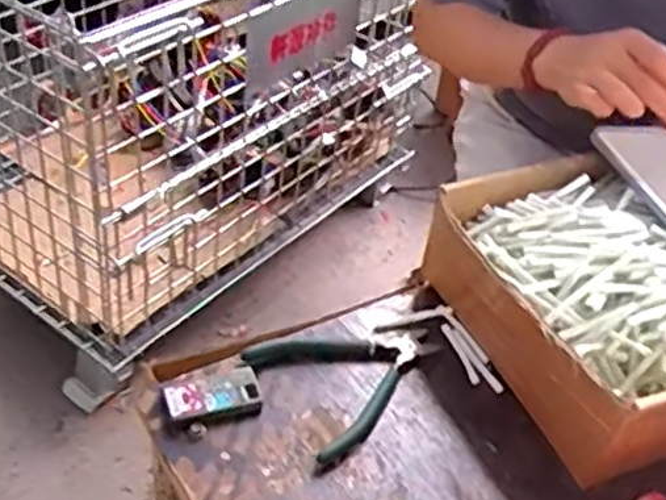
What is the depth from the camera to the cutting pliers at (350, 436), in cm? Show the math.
Edges: (241, 359), (420, 359)
True span across the view ≈ 13.7 cm
Span in pixels = 420 − 241 = 179 px
Focal length ≈ 840 px
Distance = focal length × true span ÷ span in pixels = 840 × 13.7 ÷ 179 = 64.3 cm
